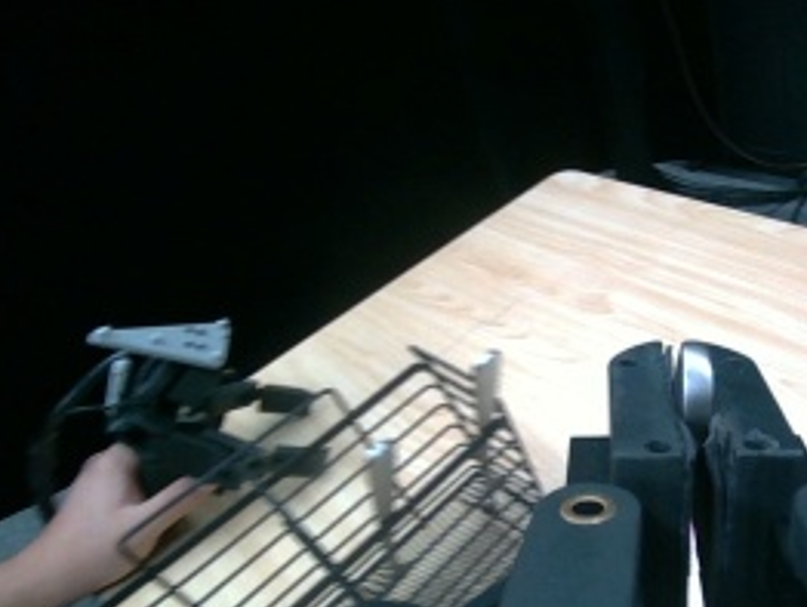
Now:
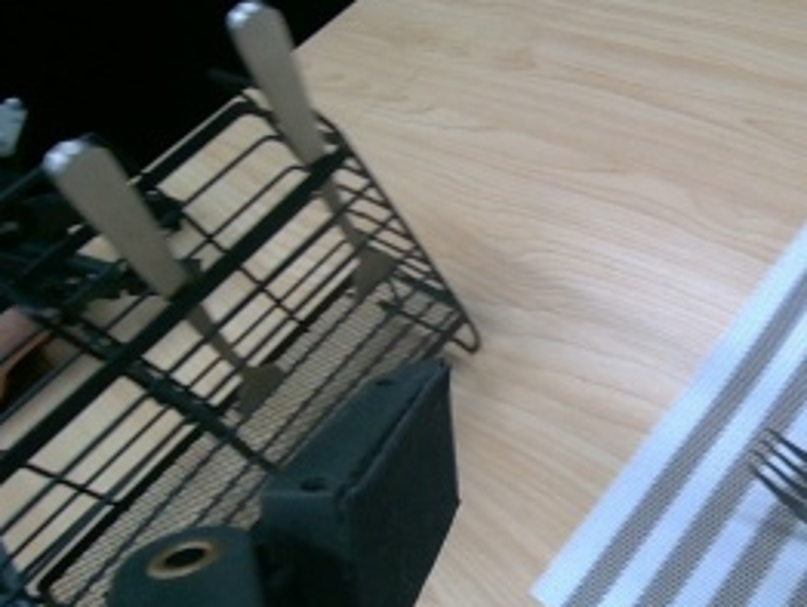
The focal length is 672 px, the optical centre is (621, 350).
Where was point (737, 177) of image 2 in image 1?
hidden
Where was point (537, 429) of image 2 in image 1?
out of view
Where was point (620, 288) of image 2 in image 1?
hidden
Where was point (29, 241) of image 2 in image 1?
[208, 428]
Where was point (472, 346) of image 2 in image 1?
hidden
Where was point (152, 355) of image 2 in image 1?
[279, 527]
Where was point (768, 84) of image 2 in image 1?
[799, 353]
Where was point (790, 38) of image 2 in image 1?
out of view
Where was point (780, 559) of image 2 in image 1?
out of view
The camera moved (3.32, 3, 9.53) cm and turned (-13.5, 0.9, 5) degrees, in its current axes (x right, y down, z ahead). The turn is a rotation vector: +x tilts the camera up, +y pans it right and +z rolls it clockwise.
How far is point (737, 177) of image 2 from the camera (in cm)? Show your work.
Match in image 1: hidden, so can't triangulate
Estimated depth ≈ 35.6 cm
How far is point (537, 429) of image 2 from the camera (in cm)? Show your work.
Match in image 1: out of view, so can't triangulate
Estimated depth ≈ 30.0 cm
